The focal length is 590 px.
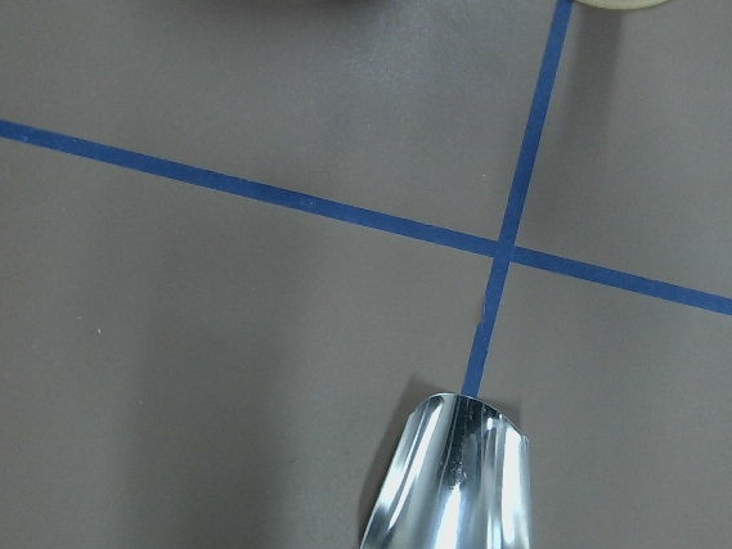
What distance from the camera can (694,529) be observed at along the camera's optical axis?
14.05 inches

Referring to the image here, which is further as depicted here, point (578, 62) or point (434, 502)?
point (578, 62)

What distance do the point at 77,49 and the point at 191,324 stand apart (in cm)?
17.3

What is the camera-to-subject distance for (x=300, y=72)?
0.353 meters

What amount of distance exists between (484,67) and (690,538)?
31.0cm

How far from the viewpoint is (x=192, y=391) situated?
346mm

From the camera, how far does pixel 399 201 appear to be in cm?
35.4

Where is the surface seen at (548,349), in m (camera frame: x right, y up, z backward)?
(0.109, -0.045, -0.355)

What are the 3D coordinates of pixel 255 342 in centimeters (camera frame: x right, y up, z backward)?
(-6.5, -4.0, -34.8)

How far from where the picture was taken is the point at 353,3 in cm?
35.5

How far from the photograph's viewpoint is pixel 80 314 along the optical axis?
1.127 ft

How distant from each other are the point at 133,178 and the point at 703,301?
1.140ft

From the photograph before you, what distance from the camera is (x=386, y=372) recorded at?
0.351 meters

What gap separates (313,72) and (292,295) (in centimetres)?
13.2

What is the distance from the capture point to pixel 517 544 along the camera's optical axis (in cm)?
33.0

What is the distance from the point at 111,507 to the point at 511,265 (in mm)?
274

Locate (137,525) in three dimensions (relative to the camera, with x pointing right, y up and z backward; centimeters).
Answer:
(-13.3, -14.6, -34.2)

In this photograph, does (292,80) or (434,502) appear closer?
(434,502)

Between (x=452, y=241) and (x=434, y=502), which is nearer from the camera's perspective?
(x=434, y=502)

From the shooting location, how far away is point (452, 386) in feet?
1.156

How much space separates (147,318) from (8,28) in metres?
0.186
